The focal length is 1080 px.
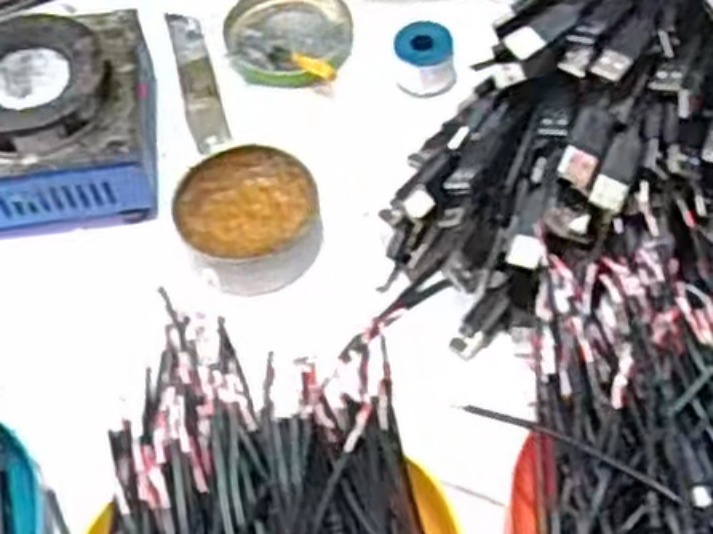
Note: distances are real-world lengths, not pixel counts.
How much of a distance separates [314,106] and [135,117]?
0.091 metres

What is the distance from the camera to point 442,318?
1.499ft

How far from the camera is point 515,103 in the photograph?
0.478 metres

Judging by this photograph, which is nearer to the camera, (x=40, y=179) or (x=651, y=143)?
(x=651, y=143)

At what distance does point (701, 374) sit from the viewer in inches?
14.60

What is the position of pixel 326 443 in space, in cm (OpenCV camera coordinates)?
(-1.0, 6.3, 39.1)

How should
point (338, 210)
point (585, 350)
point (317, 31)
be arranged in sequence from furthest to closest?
1. point (317, 31)
2. point (338, 210)
3. point (585, 350)

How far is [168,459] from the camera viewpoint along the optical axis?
14.88 inches

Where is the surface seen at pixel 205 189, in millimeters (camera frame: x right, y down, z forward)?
(-68, -35, 496)

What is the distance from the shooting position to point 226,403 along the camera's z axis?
38.6 cm

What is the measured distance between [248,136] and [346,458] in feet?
0.670

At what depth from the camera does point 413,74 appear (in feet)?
1.763

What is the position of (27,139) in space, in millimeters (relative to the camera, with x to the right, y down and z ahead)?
(-144, -57, 491)

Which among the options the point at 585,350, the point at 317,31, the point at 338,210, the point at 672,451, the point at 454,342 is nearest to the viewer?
the point at 672,451

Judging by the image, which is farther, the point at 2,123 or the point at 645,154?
the point at 2,123

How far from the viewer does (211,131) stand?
1.753ft

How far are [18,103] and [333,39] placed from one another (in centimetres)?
16.2

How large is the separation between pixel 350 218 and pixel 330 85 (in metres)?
0.079

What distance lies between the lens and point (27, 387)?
17.16 inches

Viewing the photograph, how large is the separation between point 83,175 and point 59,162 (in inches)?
0.45

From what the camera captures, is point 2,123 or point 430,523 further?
point 2,123

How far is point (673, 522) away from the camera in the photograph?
1.113 ft

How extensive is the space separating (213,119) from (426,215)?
0.439 ft
